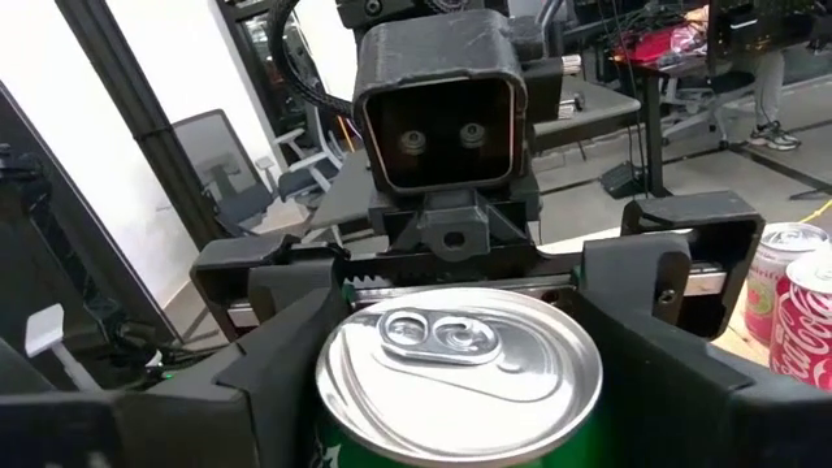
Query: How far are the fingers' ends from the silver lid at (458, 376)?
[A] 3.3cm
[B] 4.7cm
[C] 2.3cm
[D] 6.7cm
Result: [A] 3.3cm
